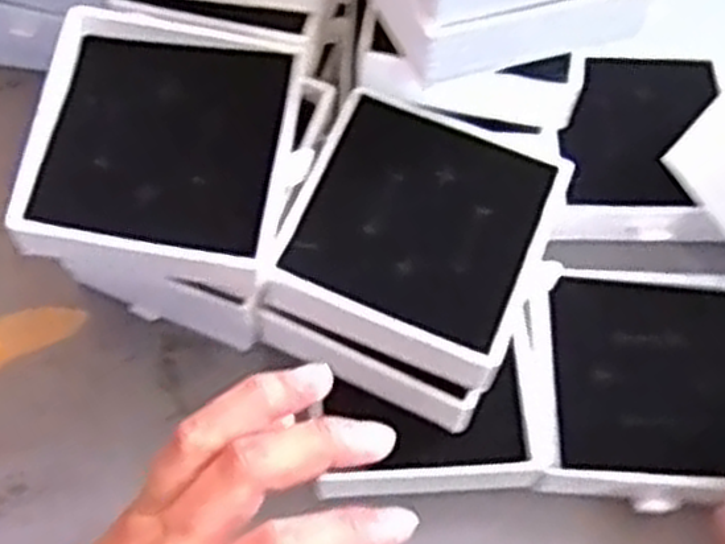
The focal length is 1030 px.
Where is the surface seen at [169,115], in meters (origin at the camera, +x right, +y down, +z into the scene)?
(-0.070, -0.057, 0.372)

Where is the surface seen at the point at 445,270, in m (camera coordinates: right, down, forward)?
(0.030, -0.001, 0.373)

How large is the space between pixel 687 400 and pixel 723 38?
24.0 cm

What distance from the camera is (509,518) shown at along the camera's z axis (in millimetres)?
427

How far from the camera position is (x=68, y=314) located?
465mm

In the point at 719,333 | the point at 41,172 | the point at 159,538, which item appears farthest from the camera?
the point at 719,333

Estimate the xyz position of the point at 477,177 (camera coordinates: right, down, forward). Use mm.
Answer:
(43, -36, 389)

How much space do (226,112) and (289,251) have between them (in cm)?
5.5

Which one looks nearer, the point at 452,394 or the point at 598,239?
the point at 452,394

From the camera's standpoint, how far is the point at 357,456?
332 millimetres

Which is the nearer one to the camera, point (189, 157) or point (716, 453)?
point (189, 157)

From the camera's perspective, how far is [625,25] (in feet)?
1.213

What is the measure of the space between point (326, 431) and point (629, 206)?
0.211 meters

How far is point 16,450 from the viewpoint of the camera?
1.428ft

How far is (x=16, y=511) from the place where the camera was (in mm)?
428

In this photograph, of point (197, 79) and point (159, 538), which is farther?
point (197, 79)

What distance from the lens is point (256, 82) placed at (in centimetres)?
37.1

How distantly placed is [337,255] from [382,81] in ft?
0.283

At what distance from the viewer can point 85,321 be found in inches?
18.22

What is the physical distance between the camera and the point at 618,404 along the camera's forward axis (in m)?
0.422

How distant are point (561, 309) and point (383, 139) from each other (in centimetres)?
10.8

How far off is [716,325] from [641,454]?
2.70 inches

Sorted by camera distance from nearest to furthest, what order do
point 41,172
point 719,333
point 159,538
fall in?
point 159,538, point 41,172, point 719,333
